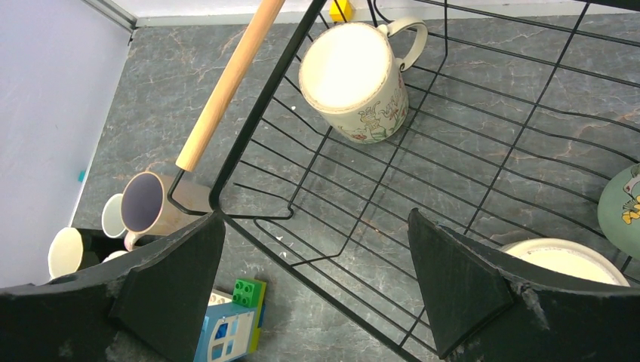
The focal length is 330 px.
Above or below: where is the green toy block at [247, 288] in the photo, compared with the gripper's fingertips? below
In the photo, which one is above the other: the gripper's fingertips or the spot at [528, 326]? the gripper's fingertips
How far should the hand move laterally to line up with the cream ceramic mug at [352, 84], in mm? right 35 mm
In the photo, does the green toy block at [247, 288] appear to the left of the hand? yes
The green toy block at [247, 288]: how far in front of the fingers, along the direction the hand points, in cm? about 8.4 cm
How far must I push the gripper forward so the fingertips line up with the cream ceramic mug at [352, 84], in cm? about 19.9 cm
